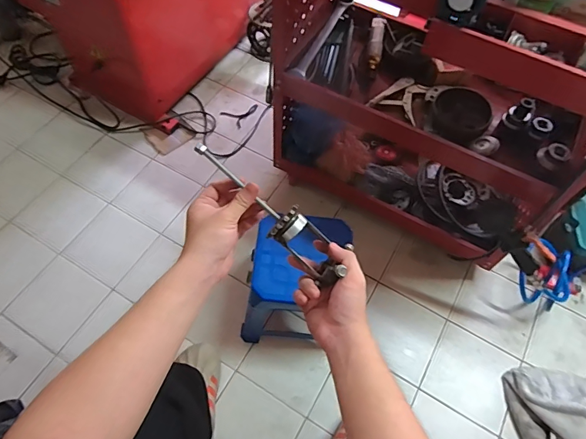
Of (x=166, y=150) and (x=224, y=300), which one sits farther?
(x=166, y=150)

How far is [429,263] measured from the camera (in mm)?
1212

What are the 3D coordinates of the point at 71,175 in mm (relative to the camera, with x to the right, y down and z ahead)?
(-726, -144, 1333)

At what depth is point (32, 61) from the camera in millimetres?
1594

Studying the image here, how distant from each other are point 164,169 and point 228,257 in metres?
0.91

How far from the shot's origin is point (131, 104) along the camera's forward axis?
1.40 meters

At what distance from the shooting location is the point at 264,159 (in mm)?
1369

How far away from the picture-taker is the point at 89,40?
52.12 inches

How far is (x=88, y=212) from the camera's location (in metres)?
1.24

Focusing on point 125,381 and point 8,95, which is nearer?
point 125,381

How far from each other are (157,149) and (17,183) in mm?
460

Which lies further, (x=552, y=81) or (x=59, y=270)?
(x=59, y=270)

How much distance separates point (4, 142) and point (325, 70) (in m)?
1.16

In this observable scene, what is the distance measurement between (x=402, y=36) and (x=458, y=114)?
0.856 feet

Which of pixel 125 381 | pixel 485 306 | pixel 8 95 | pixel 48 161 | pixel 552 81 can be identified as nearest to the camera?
pixel 125 381

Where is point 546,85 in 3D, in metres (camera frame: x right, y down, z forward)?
(0.598, -0.316, 0.997)

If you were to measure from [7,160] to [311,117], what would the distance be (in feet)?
3.43

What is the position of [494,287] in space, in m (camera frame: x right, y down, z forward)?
(0.562, 0.192, 1.179)

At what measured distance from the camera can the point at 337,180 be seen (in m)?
1.23

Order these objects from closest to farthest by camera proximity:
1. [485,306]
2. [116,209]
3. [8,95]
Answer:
[485,306] < [116,209] < [8,95]

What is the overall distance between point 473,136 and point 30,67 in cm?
159.8

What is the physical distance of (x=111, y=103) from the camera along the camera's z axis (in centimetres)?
141.5

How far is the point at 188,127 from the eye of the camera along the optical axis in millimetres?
1437
